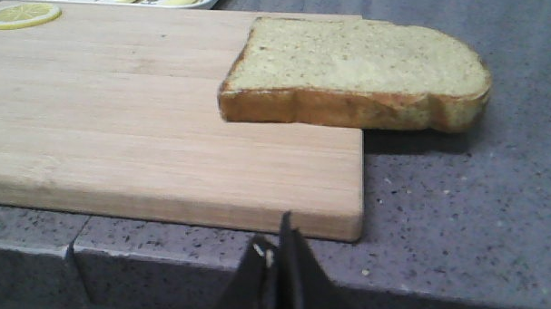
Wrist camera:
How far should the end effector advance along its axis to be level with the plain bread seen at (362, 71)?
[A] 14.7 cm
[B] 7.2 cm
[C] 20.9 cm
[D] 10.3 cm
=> A
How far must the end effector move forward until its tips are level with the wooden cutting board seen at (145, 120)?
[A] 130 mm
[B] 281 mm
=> A
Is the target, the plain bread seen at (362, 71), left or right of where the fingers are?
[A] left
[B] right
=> B
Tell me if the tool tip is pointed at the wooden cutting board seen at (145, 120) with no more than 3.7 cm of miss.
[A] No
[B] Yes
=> A
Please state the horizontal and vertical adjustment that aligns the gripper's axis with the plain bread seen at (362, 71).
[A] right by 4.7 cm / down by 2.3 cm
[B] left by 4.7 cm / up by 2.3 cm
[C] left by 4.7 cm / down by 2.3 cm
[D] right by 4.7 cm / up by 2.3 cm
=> D
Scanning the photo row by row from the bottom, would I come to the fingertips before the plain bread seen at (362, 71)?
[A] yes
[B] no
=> A
